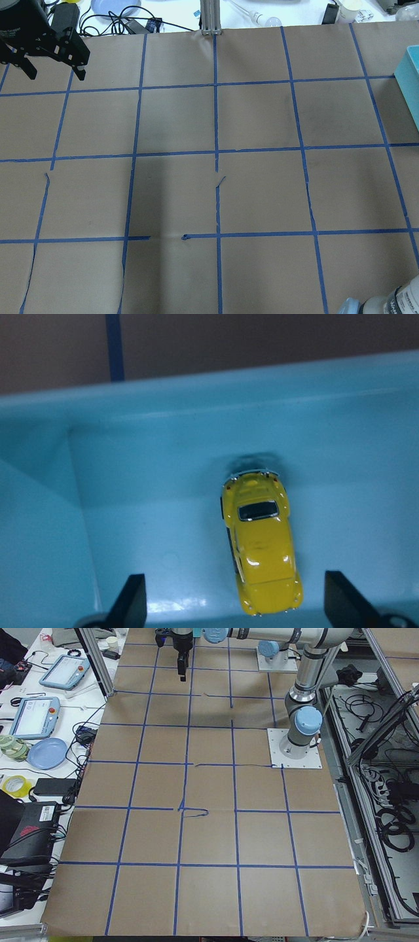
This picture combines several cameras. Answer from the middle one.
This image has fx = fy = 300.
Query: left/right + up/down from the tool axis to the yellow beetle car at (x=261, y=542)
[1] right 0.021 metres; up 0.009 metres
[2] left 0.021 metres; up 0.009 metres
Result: [1]
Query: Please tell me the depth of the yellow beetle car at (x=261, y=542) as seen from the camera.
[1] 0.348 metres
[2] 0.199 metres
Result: [2]
